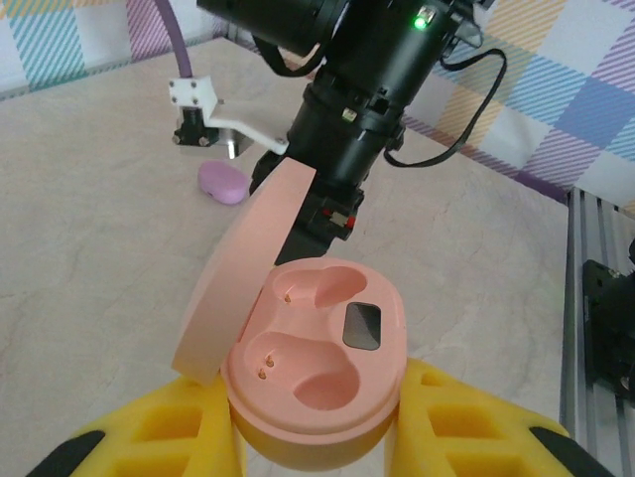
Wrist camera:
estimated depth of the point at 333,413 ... 7 centimeters
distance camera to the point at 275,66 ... 22 centimeters
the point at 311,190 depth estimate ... 22 centimeters
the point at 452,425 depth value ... 7 centimeters
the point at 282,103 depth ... 64 centimeters
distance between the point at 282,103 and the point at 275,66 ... 44 centimeters
